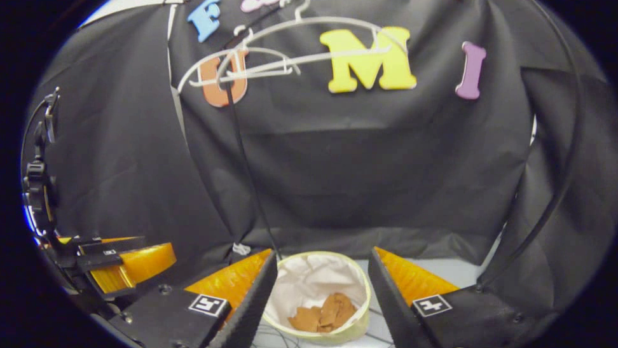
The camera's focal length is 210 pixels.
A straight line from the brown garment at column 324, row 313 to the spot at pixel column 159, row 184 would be 1.01 m long.
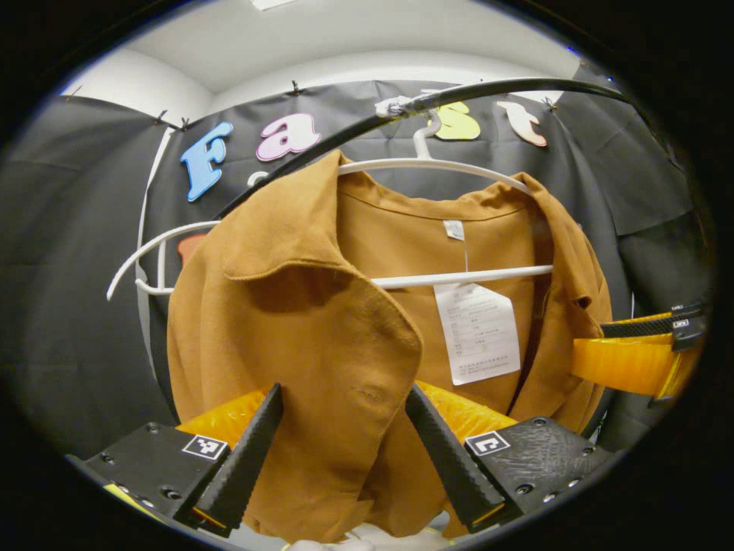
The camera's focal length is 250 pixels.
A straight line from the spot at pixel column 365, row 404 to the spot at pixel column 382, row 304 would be 0.06 m long.
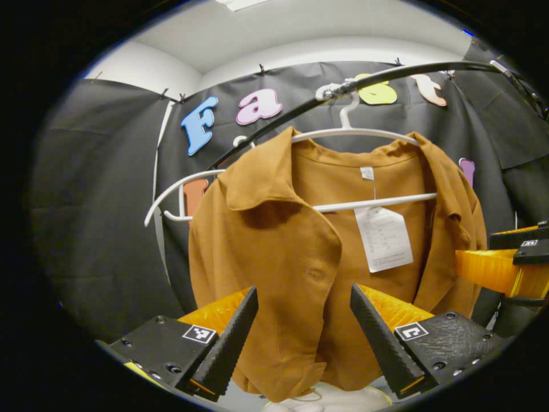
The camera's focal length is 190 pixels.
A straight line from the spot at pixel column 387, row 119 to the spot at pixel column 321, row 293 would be 0.72 m long.
